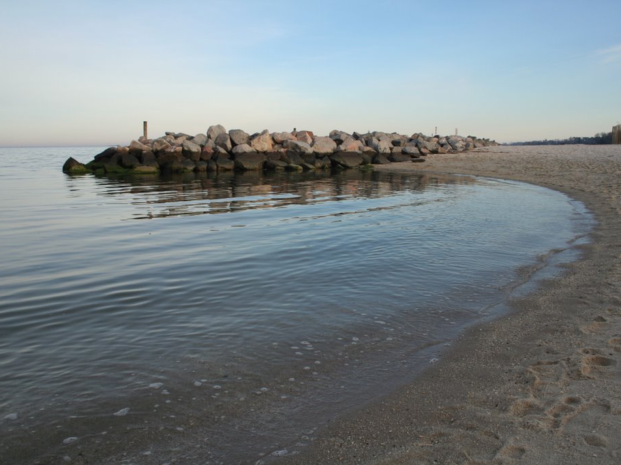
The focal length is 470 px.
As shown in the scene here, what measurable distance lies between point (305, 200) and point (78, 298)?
10939 millimetres

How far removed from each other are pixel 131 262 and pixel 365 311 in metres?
4.26

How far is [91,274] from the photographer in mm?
6938

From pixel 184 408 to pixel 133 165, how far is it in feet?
95.8

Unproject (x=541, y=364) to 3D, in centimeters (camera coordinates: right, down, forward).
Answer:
(184, 105, 371)

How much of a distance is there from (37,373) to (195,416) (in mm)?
1607

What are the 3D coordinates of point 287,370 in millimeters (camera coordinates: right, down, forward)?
(-190, 1130, 3841)

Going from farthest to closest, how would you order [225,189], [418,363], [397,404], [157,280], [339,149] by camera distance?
[339,149], [225,189], [157,280], [418,363], [397,404]

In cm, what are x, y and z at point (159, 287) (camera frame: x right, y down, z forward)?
(-200, 73, 621)

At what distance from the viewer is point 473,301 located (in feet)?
17.9

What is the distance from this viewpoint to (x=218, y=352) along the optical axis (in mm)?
4180

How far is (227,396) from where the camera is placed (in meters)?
3.44

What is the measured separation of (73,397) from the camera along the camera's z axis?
3460 millimetres

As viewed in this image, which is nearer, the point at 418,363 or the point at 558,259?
the point at 418,363

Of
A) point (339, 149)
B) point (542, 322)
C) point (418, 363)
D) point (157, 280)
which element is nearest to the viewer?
point (418, 363)

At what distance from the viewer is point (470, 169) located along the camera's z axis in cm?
2850

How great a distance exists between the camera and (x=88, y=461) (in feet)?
8.94

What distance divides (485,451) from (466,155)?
39.3 meters

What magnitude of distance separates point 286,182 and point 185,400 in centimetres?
2041

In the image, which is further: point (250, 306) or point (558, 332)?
point (250, 306)

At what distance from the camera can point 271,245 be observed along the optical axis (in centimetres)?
882

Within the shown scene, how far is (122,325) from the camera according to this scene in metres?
4.87

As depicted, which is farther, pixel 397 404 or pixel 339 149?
pixel 339 149
